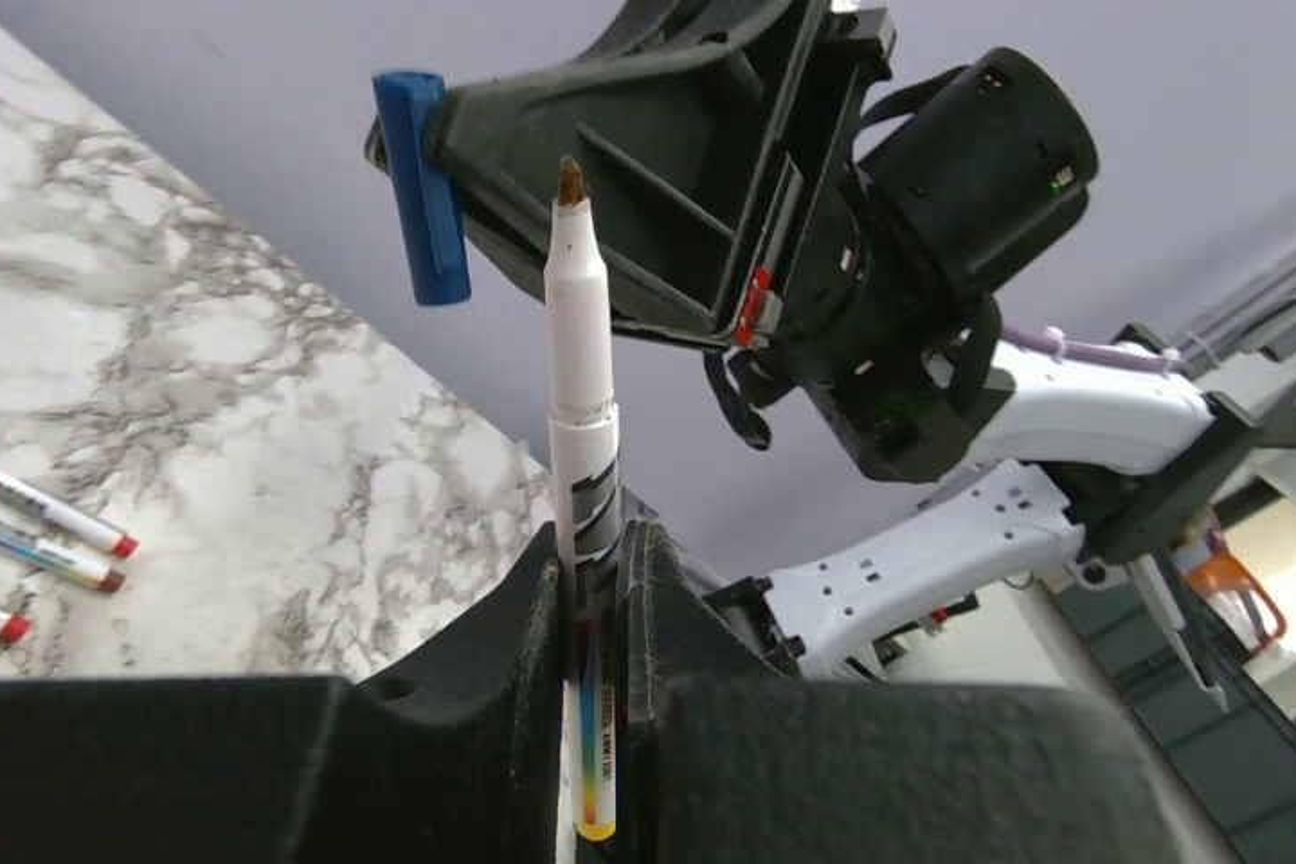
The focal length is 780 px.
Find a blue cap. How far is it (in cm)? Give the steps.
Location: (409, 90)
Endpoints: (407, 73), (445, 304)
Size in the image = sqrt((445 - 407)^2 + (304 - 73)^2) = 234 px
Actual size: about 4.0 cm
Depth = focal length * actual size / size in the image = 780 * 4.0 / 234 = 13.3 cm
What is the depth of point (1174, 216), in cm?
68.3
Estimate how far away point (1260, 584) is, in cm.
240.2
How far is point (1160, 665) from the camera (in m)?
2.20
